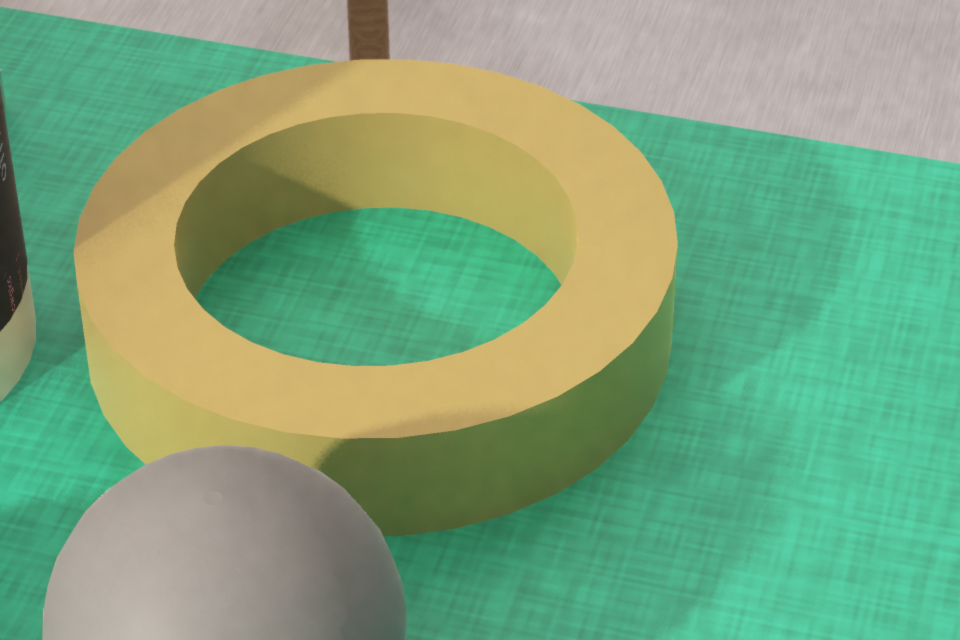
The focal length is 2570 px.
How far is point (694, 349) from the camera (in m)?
0.495
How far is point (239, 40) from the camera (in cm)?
194.0
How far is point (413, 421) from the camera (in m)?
0.444
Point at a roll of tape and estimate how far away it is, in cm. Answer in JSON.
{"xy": [384, 154], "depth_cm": 51.9}
